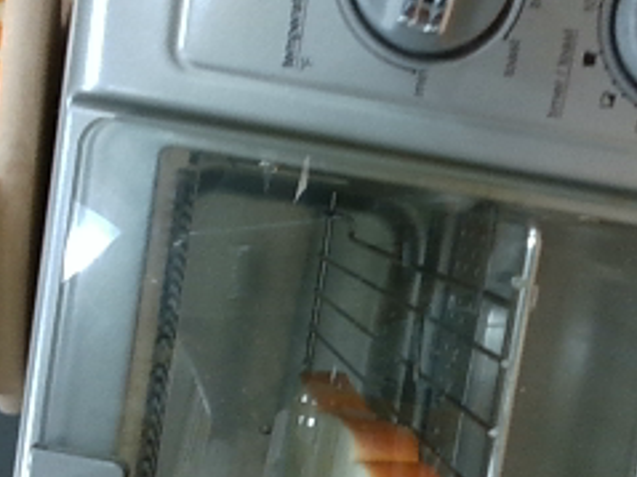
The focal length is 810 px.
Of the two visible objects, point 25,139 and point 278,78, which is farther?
point 25,139

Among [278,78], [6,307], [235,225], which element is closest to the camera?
[278,78]

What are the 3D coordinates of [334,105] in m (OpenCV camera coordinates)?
(0.004, -0.030, 0.183)

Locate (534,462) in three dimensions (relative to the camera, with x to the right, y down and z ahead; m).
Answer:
(0.055, 0.058, 0.206)

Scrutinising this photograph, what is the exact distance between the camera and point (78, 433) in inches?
7.77

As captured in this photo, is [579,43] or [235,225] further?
[235,225]

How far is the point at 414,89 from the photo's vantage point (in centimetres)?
18.3

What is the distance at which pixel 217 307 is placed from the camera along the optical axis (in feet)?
0.704

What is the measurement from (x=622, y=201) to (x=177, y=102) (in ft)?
0.350

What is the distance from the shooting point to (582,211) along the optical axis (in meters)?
0.195

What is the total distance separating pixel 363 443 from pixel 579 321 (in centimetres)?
7.5

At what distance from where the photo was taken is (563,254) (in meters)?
0.199

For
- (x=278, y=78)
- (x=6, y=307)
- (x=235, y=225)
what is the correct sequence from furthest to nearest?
(x=6, y=307), (x=235, y=225), (x=278, y=78)

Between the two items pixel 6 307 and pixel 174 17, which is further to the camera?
pixel 6 307

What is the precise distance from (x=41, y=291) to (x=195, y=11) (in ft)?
0.247

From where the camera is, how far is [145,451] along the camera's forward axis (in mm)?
203

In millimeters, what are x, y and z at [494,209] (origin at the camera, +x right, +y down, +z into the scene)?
(44, -7, 200)

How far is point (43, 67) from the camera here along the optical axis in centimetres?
23.0

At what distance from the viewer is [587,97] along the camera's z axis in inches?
7.30

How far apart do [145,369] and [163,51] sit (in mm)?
75

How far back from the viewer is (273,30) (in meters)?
0.182

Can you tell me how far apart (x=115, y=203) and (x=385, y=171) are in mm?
62
